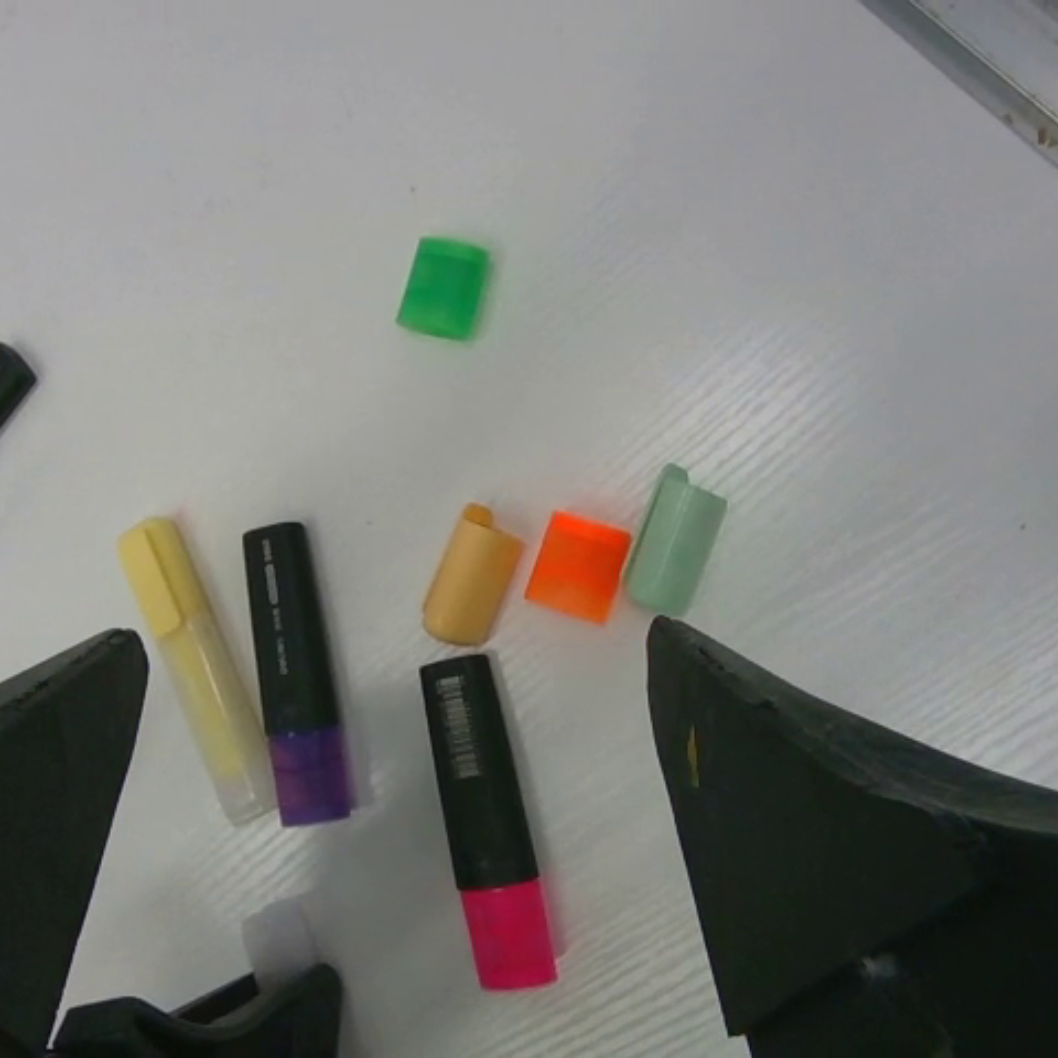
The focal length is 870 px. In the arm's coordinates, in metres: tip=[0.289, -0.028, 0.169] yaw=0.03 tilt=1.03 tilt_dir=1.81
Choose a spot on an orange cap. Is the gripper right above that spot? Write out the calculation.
Orange cap: at (578, 567)
Going straight down, the gripper lands at: (562, 644)
Gap right in the picture ≈ 0.008 m
Gap up in the picture ≈ 0.024 m
Picture right, in the arm's axes = (cos(yaw), sin(yaw)) = (cos(0.03), sin(0.03)) = (1.000, 0.030)
Picture up, in the arm's axes = (-sin(yaw), cos(yaw)) = (-0.030, 1.000)
Move = gap right * picture right + gap up * picture up = 0.008 * (1.000, 0.030) + 0.024 * (-0.030, 1.000) = (0.007, 0.024) m
Goal = tip + move = (0.289, -0.028) + (0.007, 0.024) = (0.296, -0.004) m
Distance to move = sqrt(0.007^2 + 0.024^2) = 0.025 m
Lined up (within 0.02 m)? 0.025 >= 0.02, so no
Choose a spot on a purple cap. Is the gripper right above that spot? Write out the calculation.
Purple cap: at (309, 761)
Going straight down, the gripper lands at: (562, 644)
Gap right in the picture ≈ -0.085 m
Gap up in the picture ≈ -0.038 m
Picture right, in the arm's axes = (cos(yaw), sin(yaw)) = (cos(0.03), sin(0.03)) = (1.000, 0.030)
Picture up, in the arm's axes = (-sin(yaw), cos(yaw)) = (-0.030, 1.000)
Move = gap right * picture right + gap up * picture up = -0.085 * (1.000, 0.030) + (-0.038) * (-0.030, 1.000) = (-0.084, -0.041) m
Goal = tip + move = (0.289, -0.028) + (-0.084, -0.041) = (0.205, -0.069) m
Distance to move = sqrt((-0.084)^2 + (-0.041)^2) = 0.093 m
Lined up (within 0.02 m)? 0.093 >= 0.02, so no
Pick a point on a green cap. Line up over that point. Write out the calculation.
Green cap: at (441, 307)
Going straight down, the gripper lands at: (562, 644)
Gap right in the picture ≈ -0.034 m
Gap up in the picture ≈ 0.113 m
Picture right, in the arm's axes = (cos(yaw), sin(yaw)) = (cos(0.03), sin(0.03)) = (1.000, 0.030)
Picture up, in the arm's axes = (-sin(yaw), cos(yaw)) = (-0.030, 1.000)
Move = gap right * picture right + gap up * picture up = -0.034 * (1.000, 0.030) + 0.113 * (-0.030, 1.000) = (-0.037, 0.112) m
Goal = tip + move = (0.289, -0.028) + (-0.037, 0.112) = (0.252, 0.084) m
Distance to move = sqrt((-0.037)^2 + 0.112^2) = 0.118 m
Lined up already (within 0.02 m)? 0.118 >= 0.02, so no
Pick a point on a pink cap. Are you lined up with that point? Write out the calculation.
Pink cap: at (510, 931)
Going straight down, the gripper lands at: (562, 644)
Gap right in the picture ≈ -0.018 m
Gap up in the picture ≈ -0.089 m
Picture right, in the arm's axes = (cos(yaw), sin(yaw)) = (cos(0.03), sin(0.03)) = (1.000, 0.030)
Picture up, in the arm's axes = (-sin(yaw), cos(yaw)) = (-0.030, 1.000)
Move = gap right * picture right + gap up * picture up = -0.018 * (1.000, 0.030) + (-0.089) * (-0.030, 1.000) = (-0.015, -0.090) m
Goal = tip + move = (0.289, -0.028) + (-0.015, -0.090) = (0.274, -0.118) m
Distance to move = sqrt((-0.015)^2 + (-0.090)^2) = 0.091 m
Lined up (within 0.02 m)? 0.091 >= 0.02, so no
